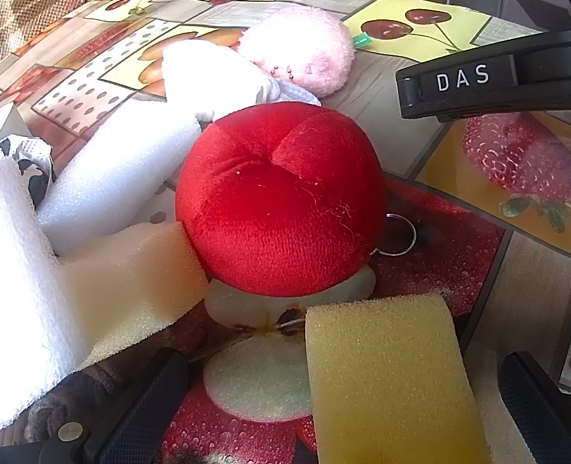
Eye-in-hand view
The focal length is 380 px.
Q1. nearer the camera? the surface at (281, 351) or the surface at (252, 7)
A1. The surface at (281, 351)

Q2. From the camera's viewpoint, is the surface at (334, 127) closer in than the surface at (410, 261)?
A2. Yes

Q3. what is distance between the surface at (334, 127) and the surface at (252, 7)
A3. ~274 mm

